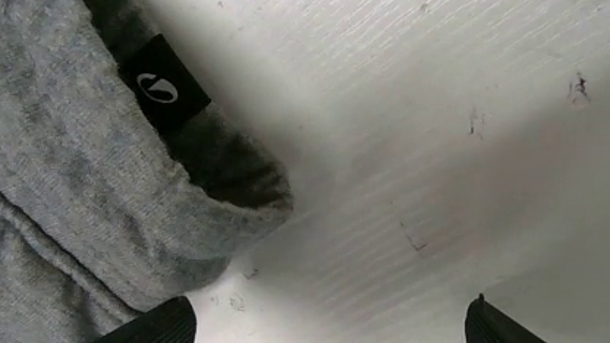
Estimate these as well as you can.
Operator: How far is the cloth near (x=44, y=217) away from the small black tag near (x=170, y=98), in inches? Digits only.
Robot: 2
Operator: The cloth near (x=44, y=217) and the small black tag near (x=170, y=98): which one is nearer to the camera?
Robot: small black tag
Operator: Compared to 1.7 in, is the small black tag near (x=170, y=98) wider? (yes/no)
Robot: No
